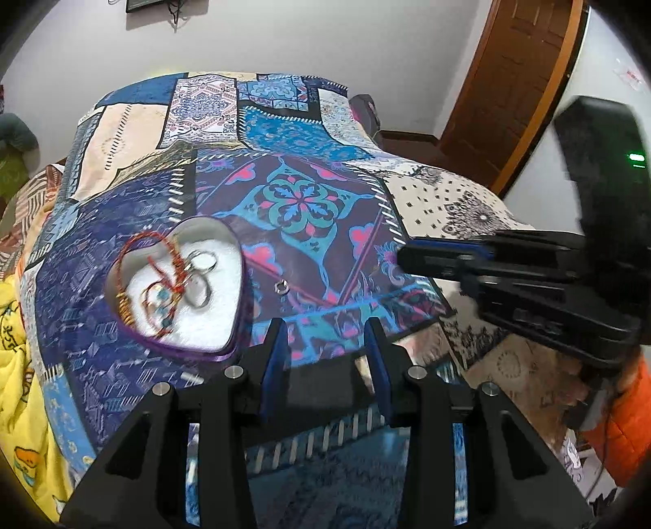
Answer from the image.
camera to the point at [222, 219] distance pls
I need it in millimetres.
195 mm.

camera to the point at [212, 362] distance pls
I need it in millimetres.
133 mm.

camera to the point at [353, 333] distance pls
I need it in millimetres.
173 mm.

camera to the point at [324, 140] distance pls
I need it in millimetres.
516 mm.

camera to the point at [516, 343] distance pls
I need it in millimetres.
176 mm.

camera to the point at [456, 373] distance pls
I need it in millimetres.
165 mm.

